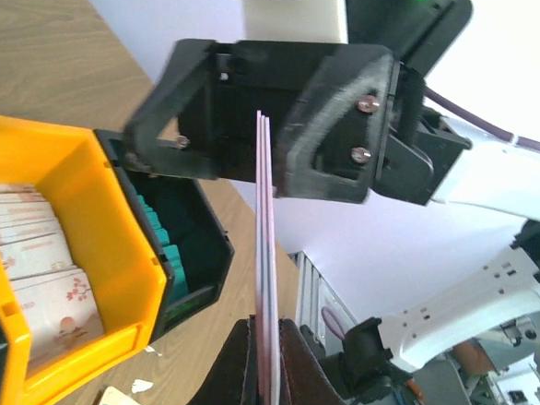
Query: How far back from the lens is pixel (x=415, y=265)?
Result: around 78.1 cm
Query: Is pixel (x=405, y=191) nearer to the camera than pixel (x=533, y=216), or the other way round?
Result: pixel (x=405, y=191)
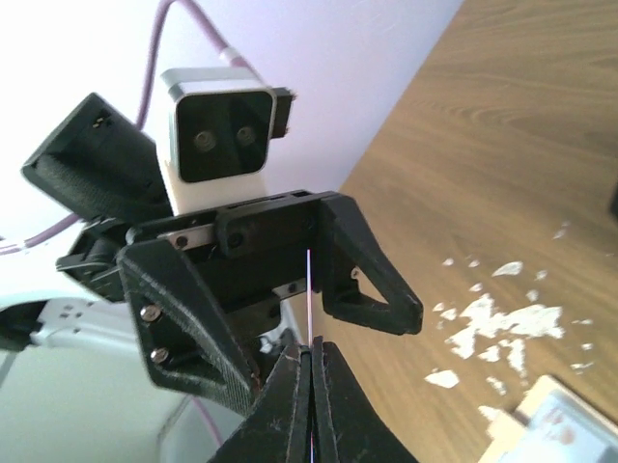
Query: How far back from the lens is pixel (x=523, y=38)?
Result: around 47.7 cm
Query: Is pixel (x=564, y=385) nearer to the camera than pixel (x=522, y=238), or the other way round?
Result: pixel (x=564, y=385)
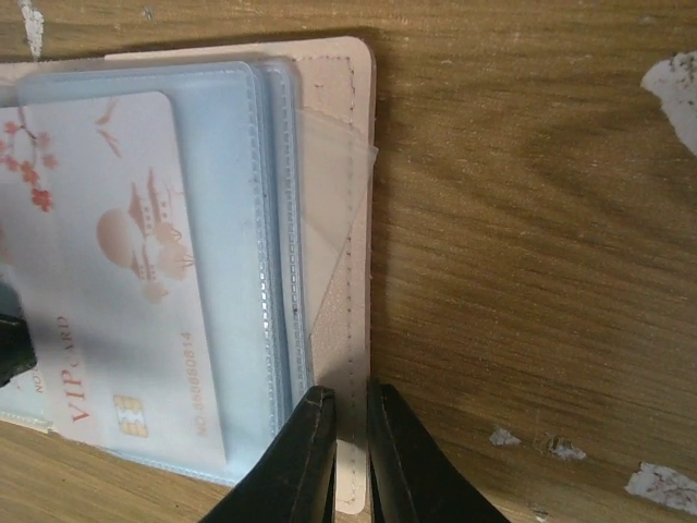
Query: How far back from the lens is pixel (x=469, y=466)?
Result: around 9.4 cm
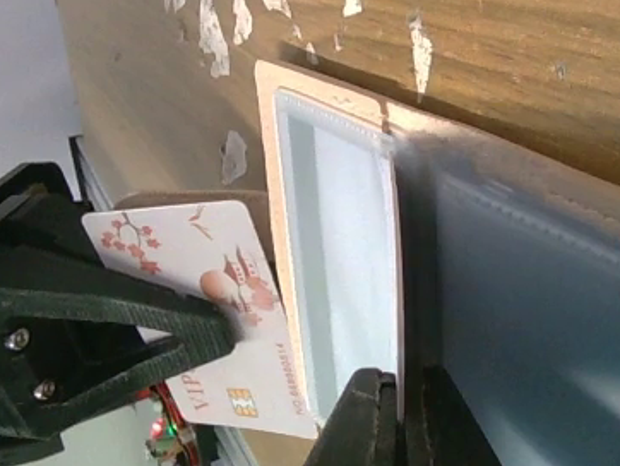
Query: How far back from the lens is pixel (x=50, y=288)?
Result: around 20.2 cm
